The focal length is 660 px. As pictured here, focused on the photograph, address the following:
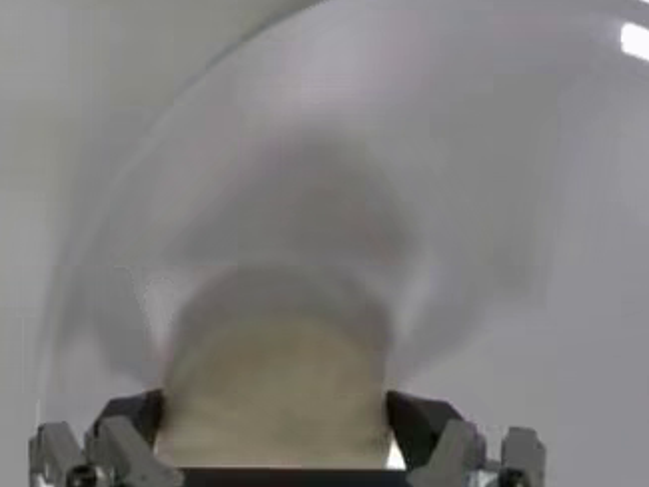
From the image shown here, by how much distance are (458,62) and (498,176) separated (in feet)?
0.145

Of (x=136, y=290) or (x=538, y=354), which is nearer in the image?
(x=136, y=290)

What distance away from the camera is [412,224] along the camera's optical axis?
0.816ft

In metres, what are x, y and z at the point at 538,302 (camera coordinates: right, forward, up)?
(0.078, 0.253, -0.022)

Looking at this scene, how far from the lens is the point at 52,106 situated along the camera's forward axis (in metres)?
0.244

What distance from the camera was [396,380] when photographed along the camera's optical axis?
0.248 m

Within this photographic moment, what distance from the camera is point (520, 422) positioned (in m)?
0.252

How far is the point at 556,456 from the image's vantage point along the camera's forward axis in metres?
0.253

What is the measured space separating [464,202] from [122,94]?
5.35 inches

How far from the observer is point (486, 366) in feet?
0.824

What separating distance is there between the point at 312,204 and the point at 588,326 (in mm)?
112

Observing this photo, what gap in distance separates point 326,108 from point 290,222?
4.3cm

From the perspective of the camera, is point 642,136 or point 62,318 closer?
point 62,318

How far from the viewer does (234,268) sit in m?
0.239

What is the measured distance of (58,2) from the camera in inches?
9.66

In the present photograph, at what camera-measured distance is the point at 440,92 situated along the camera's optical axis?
0.242 m

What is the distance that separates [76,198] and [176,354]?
0.072 metres

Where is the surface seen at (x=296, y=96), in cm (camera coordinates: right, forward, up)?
(-1.1, 23.2, 5.2)

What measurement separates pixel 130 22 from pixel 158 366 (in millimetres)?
132

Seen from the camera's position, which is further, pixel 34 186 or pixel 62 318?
pixel 34 186

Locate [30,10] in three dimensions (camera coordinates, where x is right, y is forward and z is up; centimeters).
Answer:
(-11.5, 24.4, 9.1)
